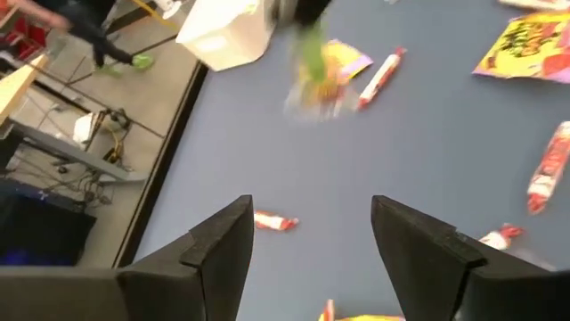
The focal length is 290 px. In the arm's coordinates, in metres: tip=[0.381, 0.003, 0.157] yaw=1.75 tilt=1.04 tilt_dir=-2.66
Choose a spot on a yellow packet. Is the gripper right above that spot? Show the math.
Yellow packet: pixel (529, 53)
Spot straight below the gripper: (394, 292)
Gap right in the image ~ 0.154 m
Gap up in the image ~ 0.168 m
Image right, in the arm's axes = (cos(yaw), sin(yaw)) = (cos(1.75), sin(1.75)) = (-0.178, 0.984)
Image up, in the arm's axes = (-sin(yaw), cos(yaw)) = (-0.984, -0.178)
Move = gap right * image right + gap up * image up = 0.154 * (-0.178, 0.984) + 0.168 * (-0.984, -0.178) = (-0.193, 0.122) m
Target = tip + move = (0.381, 0.003) + (-0.193, 0.122) = (0.188, 0.125) m
Distance to move = sqrt((-0.193)**2 + 0.122**2) = 0.228 m
Lined up (within 0.02 m)? 0.228 >= 0.02, so no
